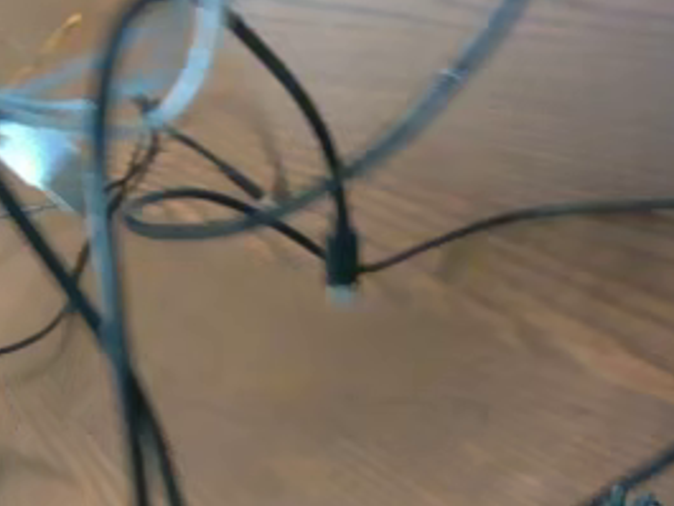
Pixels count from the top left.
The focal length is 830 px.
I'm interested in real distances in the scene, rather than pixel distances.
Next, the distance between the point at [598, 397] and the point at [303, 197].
9.3 inches
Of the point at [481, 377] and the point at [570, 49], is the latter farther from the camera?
yes
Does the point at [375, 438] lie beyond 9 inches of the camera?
yes
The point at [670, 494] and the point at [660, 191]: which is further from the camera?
the point at [660, 191]
